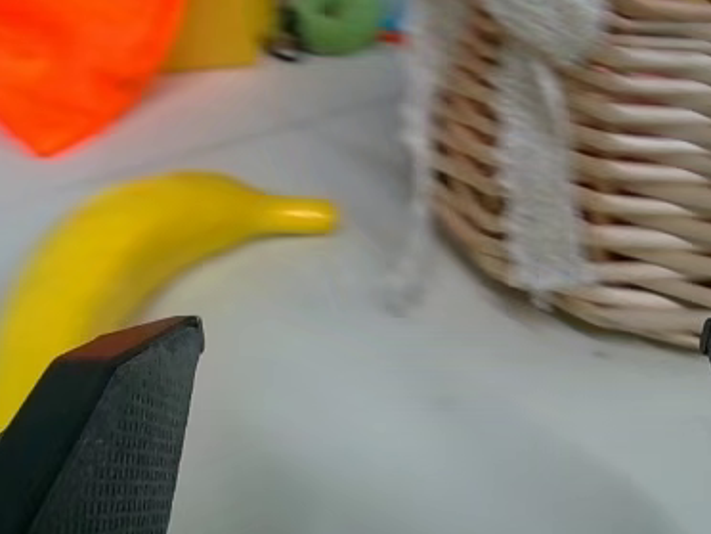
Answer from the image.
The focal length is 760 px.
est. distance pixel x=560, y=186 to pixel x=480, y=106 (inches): 1.3
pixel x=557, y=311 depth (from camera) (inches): 8.6
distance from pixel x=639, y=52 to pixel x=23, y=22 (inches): 11.5
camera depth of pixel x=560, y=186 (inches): 7.4
